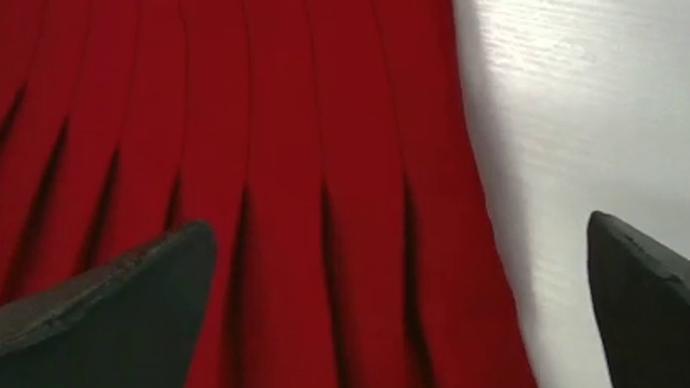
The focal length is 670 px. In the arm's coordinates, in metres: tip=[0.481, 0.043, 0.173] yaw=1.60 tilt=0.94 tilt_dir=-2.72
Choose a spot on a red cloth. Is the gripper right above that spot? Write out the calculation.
Red cloth: at (213, 39)
Spot straight below the gripper: (575, 179)
Offset right in the picture ≈ -0.193 m
Offset up in the picture ≈ 0.071 m
Picture right, in the arm's axes = (cos(yaw), sin(yaw)) = (cos(1.60), sin(1.60)) = (-0.029, 1.000)
Picture up, in the arm's axes = (-sin(yaw), cos(yaw)) = (-1.000, -0.029)
Move = offset right × picture right + offset up × picture up = -0.193 × (-0.029, 1.000) + 0.071 × (-1.000, -0.029) = (-0.065, -0.195) m
New position = tip + move = (0.481, 0.043) + (-0.065, -0.195) = (0.416, -0.152) m
Length of the move = √((-0.065)² + (-0.195)²) = 0.206 m
Lined up (within 0.02 m)? 0.206 ≥ 0.02, so no
